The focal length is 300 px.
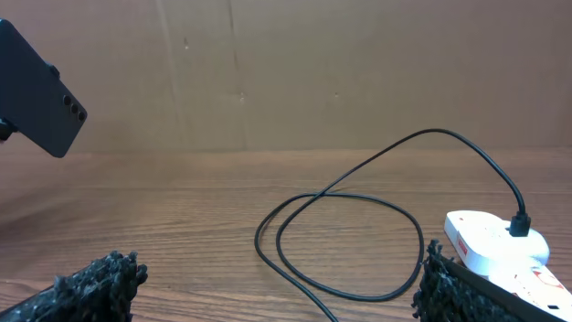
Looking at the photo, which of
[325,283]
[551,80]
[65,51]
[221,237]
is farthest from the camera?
[65,51]

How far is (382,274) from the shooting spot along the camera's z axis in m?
0.324

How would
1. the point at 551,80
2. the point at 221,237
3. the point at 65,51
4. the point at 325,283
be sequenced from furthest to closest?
the point at 65,51
the point at 551,80
the point at 221,237
the point at 325,283

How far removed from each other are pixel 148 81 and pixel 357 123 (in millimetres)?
445

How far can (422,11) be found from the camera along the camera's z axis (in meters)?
0.501

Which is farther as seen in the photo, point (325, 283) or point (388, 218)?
point (388, 218)

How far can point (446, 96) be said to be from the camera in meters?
0.554

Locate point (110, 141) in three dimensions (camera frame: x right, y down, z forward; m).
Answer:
(-0.420, -0.047, 0.698)

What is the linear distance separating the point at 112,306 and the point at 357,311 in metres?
0.259

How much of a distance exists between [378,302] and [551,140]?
20.50 inches

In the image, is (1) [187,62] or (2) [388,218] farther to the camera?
(1) [187,62]

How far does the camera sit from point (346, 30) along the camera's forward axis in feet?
1.742

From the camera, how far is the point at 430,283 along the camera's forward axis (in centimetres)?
9.2

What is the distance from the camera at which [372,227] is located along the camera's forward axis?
1.299 feet

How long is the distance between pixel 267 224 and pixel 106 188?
0.348 m

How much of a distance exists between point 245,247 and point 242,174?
0.670ft

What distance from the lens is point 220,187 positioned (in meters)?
0.525

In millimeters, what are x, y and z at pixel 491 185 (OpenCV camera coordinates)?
(317, 37, 458)

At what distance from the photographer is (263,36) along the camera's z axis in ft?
1.814

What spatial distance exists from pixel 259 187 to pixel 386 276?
0.262m

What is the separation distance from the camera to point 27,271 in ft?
1.225

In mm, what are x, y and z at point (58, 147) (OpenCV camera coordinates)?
(-283, -16, 361)
